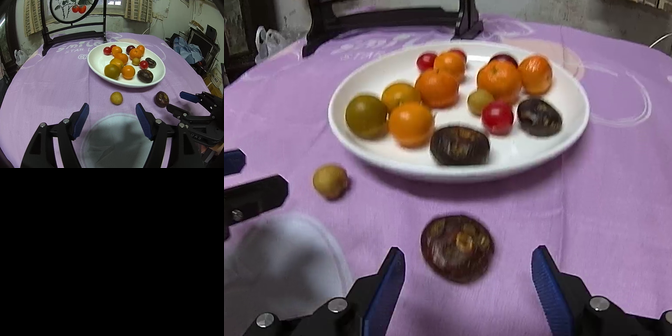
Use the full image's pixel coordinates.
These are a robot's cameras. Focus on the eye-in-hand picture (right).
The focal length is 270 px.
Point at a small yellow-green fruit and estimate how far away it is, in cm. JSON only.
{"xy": [329, 182], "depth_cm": 18.2}
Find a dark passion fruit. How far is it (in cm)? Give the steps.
Position in the image: (458, 248)
Edge pixels: (422, 232), (490, 262)
Span in pixels = √((490 - 422)² + (262 - 232)²) = 74 px
Actual span ≈ 4.3 cm
Depth = focal length × actual span / span in pixels = 270 × 4.3 / 74 = 15.7 cm
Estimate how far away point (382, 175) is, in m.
0.210
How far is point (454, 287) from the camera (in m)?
0.149
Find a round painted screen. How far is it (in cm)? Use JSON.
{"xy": [386, 12], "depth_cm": 42.7}
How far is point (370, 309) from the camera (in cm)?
7.5
